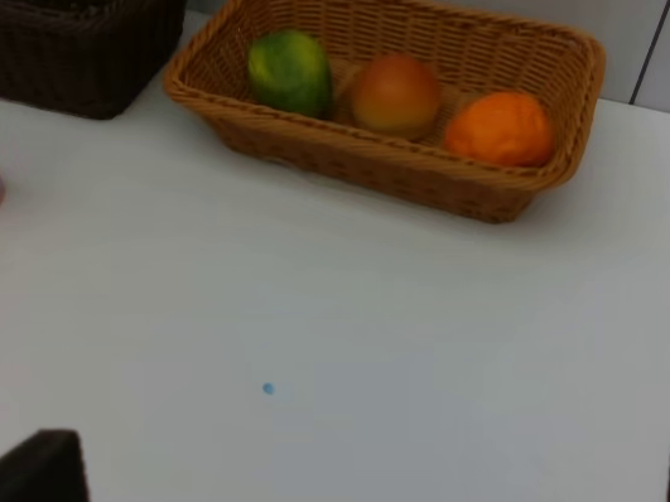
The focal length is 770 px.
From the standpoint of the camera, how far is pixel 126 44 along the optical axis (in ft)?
1.827

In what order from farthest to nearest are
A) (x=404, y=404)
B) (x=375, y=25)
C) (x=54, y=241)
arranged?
(x=375, y=25) → (x=54, y=241) → (x=404, y=404)

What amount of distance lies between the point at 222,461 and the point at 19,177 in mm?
266

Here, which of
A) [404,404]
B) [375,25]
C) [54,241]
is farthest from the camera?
[375,25]

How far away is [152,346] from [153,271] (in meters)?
0.058

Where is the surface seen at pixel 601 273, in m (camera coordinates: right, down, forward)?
(0.176, 0.015, 0.506)

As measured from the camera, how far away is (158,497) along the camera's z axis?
15.38 inches

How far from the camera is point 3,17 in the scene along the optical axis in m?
0.519

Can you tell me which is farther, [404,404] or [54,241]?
[54,241]

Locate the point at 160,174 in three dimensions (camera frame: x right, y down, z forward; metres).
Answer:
(-0.123, -0.054, 0.552)

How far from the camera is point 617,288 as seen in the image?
1.631 ft

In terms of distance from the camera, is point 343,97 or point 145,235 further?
point 343,97

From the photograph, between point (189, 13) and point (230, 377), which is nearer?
point (230, 377)

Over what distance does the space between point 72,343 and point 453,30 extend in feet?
1.160

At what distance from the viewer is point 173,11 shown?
0.607 m

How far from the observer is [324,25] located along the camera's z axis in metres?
0.623

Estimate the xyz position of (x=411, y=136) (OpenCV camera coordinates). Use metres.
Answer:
(0.057, -0.084, 0.565)

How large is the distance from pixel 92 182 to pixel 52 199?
2.9 cm

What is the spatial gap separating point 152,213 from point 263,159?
0.092 meters

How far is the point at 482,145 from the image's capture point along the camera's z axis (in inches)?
19.80

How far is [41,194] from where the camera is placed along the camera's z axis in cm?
53.4

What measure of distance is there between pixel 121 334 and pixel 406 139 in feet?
0.809

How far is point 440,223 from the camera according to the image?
53.1 cm
